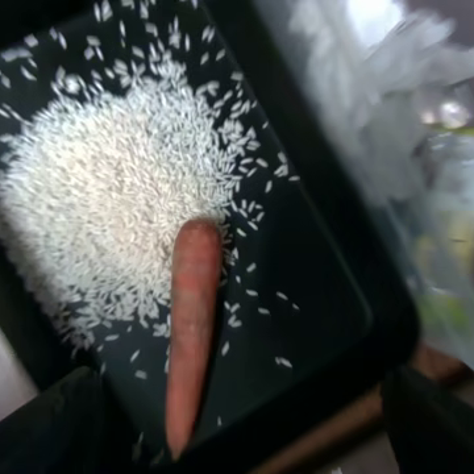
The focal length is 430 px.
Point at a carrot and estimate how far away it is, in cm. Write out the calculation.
Location: (198, 252)
Edges: (188, 443), (198, 220)
Span in pixels = √((198 - 188)² + (443 - 220)²) = 223 px
Real span ≈ 12.5 cm
Distance from the camera = focal length × real span / span in pixels = 430 × 12.5 / 223 = 24.1 cm
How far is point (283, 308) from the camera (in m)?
0.259
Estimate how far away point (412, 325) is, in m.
0.236
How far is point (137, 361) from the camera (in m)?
0.243
